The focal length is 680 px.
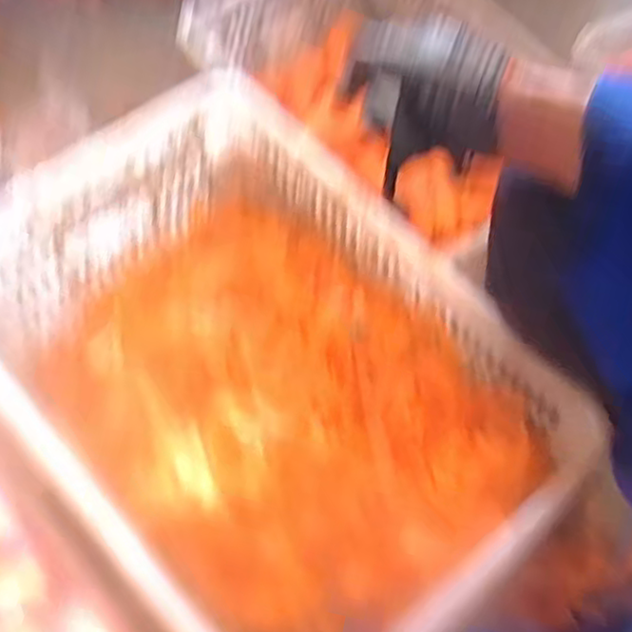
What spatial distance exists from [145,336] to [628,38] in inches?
29.92

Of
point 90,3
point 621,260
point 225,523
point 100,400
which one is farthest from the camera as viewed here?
point 90,3

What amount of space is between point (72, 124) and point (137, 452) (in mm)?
767

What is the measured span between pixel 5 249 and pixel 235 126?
11.48 inches

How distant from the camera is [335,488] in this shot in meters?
0.676

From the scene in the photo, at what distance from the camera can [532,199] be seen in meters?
0.493

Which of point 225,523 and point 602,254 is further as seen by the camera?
point 225,523

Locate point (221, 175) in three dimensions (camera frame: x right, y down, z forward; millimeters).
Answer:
(-117, -174, 903)

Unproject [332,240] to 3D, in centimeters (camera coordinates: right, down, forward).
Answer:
(2.0, -8.5, 81.3)

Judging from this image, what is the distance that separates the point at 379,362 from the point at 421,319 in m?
0.065

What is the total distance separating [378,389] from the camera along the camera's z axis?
0.722 meters

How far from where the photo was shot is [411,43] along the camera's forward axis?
500 millimetres

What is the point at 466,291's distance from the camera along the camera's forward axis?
696mm

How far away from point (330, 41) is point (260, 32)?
9.9 centimetres

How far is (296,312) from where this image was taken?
0.791 metres

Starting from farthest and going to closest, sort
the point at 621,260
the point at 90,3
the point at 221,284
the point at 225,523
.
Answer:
the point at 90,3, the point at 221,284, the point at 225,523, the point at 621,260

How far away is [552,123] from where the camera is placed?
1.601ft

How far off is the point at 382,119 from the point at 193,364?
13.57 inches

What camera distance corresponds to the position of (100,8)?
1.365 m

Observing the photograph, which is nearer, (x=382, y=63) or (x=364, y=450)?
(x=382, y=63)

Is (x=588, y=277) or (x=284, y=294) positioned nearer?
(x=588, y=277)

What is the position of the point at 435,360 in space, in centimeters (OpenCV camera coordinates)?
(13.0, 5.0, 72.7)

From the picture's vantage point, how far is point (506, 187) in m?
0.508
